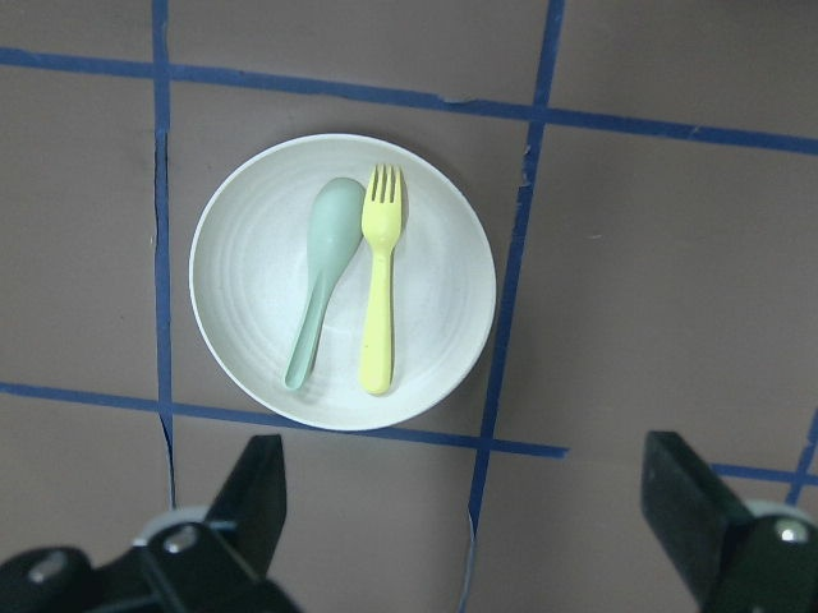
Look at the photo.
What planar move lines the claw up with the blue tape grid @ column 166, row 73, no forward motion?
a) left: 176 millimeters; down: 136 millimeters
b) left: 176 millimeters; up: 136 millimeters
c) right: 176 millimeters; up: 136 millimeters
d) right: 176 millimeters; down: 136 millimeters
b
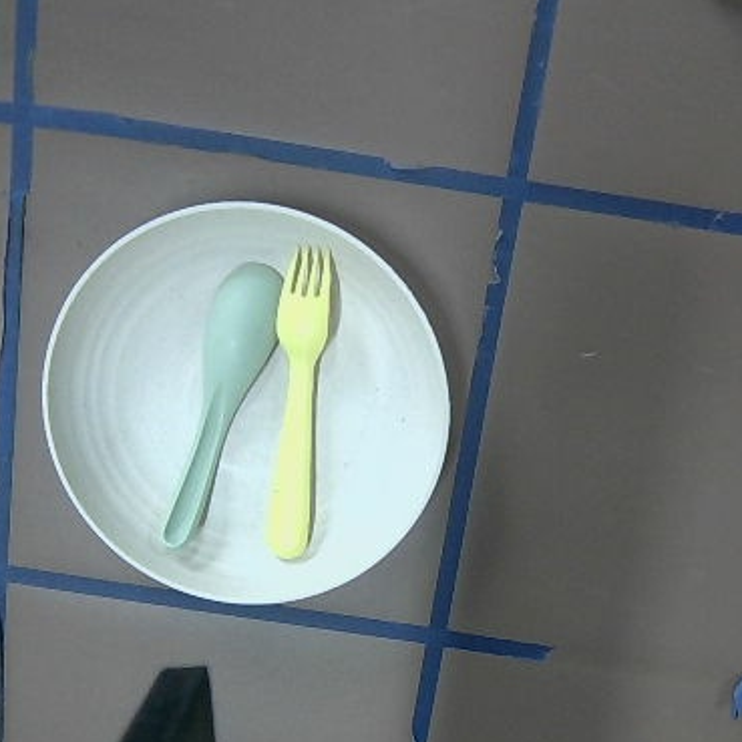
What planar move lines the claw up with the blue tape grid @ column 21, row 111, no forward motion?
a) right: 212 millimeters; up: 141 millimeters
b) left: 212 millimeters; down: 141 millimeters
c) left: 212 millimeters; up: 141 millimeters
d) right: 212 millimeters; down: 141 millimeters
c
